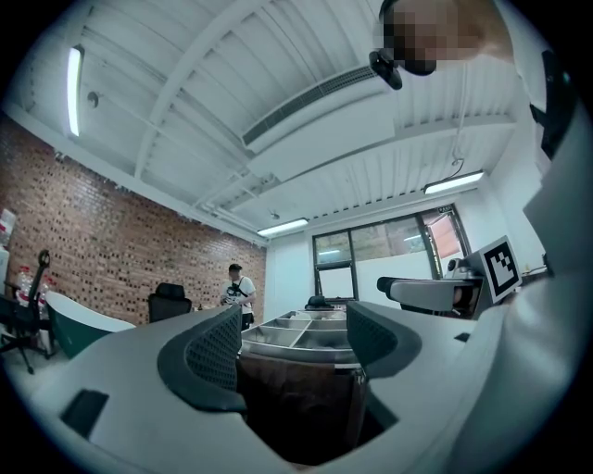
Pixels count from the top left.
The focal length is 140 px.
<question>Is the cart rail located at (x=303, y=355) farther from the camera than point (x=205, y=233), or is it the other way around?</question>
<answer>point (x=205, y=233)</answer>
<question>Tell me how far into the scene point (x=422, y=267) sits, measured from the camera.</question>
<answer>2.32 metres</answer>
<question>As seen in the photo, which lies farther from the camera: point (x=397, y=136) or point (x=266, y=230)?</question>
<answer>point (x=266, y=230)</answer>
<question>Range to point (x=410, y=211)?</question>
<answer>2.58 metres</answer>
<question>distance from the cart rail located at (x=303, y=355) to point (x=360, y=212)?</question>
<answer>3.03 metres</answer>
